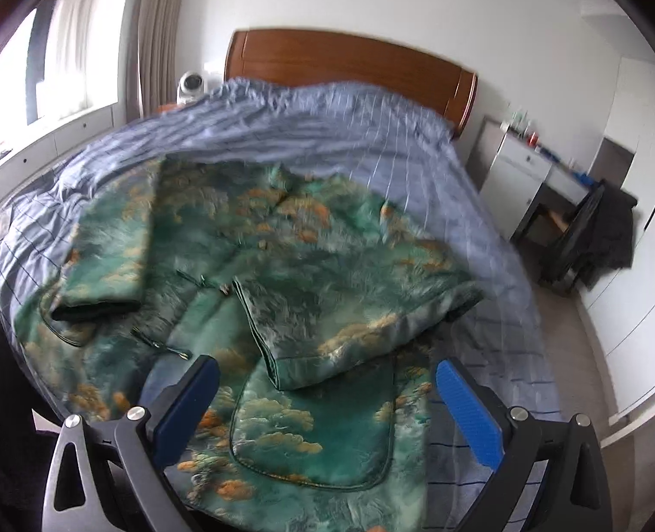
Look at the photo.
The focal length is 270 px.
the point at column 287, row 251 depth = 15 inches.
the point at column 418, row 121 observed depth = 49 inches.
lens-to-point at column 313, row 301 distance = 11 inches.
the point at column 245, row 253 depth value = 14 inches.
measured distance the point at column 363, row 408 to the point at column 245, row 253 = 10 inches.
